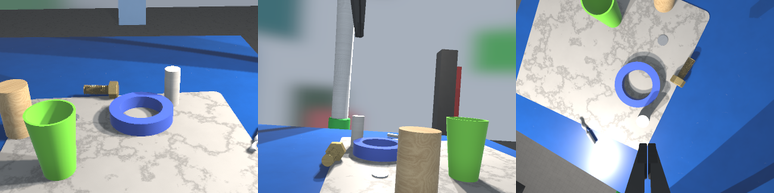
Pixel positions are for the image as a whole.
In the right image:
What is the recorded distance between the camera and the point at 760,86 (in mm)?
358

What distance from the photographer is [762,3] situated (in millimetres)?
333

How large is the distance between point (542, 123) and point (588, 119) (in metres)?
0.142

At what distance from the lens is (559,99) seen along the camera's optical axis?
409 millimetres

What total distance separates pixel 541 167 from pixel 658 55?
59.65 inches

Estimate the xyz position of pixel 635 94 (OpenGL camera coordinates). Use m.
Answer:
(-0.026, 0.005, -0.387)

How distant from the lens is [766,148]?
1.236 ft

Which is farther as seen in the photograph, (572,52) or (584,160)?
(584,160)

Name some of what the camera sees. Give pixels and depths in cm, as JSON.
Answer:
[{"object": "coin", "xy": [662, 40], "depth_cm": 36.0}, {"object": "cylinder", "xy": [643, 118], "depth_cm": 31.9}, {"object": "cup", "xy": [601, 8], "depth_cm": 33.8}, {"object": "bolt", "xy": [683, 73], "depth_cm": 34.4}]

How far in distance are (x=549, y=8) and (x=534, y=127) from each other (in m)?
0.335

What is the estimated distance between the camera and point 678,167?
40.7 centimetres

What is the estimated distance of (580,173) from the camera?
4.145 ft

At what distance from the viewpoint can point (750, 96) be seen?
0.363 m

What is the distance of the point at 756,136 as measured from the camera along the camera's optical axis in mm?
375

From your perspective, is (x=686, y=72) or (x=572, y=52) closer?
(x=686, y=72)

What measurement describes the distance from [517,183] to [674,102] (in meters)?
1.732

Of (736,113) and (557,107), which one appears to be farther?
(557,107)

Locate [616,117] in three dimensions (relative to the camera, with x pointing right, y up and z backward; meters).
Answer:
(-0.080, -0.059, -0.401)
